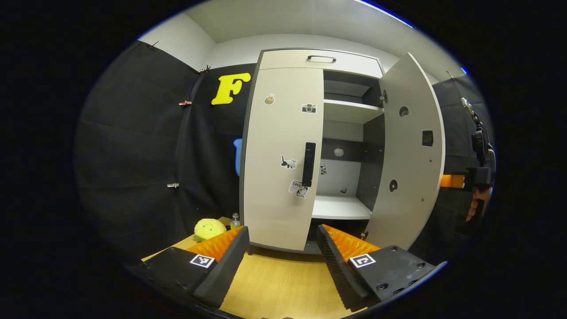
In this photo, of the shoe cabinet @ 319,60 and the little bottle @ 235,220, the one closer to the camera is the shoe cabinet.
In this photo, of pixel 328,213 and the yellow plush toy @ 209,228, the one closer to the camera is pixel 328,213.
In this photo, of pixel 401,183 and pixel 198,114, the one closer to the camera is pixel 401,183.
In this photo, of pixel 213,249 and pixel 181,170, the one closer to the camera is pixel 213,249.
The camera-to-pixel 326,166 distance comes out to 0.718 metres.
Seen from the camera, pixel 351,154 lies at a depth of 0.680 metres.
